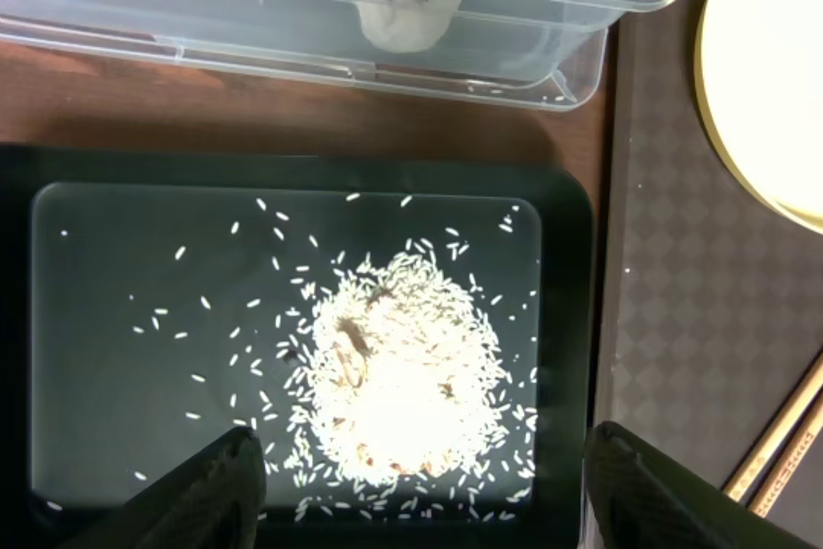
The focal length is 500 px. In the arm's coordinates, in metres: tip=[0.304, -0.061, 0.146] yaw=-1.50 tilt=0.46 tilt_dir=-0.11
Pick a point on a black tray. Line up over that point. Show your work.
Black tray: at (8, 345)
Where the gripper would land: (390, 342)
Gap right in the picture ≈ -0.175 m
Gap up in the picture ≈ -0.001 m
Picture right, in the arm's axes = (cos(yaw), sin(yaw)) = (cos(-1.50), sin(-1.50)) = (0.071, -0.997)
Picture up, in the arm's axes = (-sin(yaw), cos(yaw)) = (0.997, 0.071)
Move = gap right × picture right + gap up × picture up = -0.175 × (0.071, -0.997) + (-0.001) × (0.997, 0.071) = (-0.013, 0.174) m
Target = tip + move = (0.304, -0.061) + (-0.013, 0.174) = (0.291, 0.113) m
Length of the move = √((-0.013)² + 0.174²) = 0.174 m
Already lined up (within 0.02 m)? 0.174 ≥ 0.02, so no
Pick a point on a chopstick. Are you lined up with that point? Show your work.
Chopstick: at (759, 456)
Where the gripper would land: (390, 342)
Gap right in the picture ≈ 0.195 m
Gap up in the picture ≈ -0.061 m
Picture right, in the arm's axes = (cos(yaw), sin(yaw)) = (cos(-1.50), sin(-1.50)) = (0.071, -0.997)
Picture up, in the arm's axes = (-sin(yaw), cos(yaw)) = (0.997, 0.071)
Move = gap right × picture right + gap up × picture up = 0.195 × (0.071, -0.997) + (-0.061) × (0.997, 0.071) = (-0.047, -0.199) m
Target = tip + move = (0.304, -0.061) + (-0.047, -0.199) = (0.257, -0.260) m
Length of the move = √((-0.047)² + (-0.199)²) = 0.204 m
Lined up (within 0.02 m)? 0.204 ≥ 0.02, so no
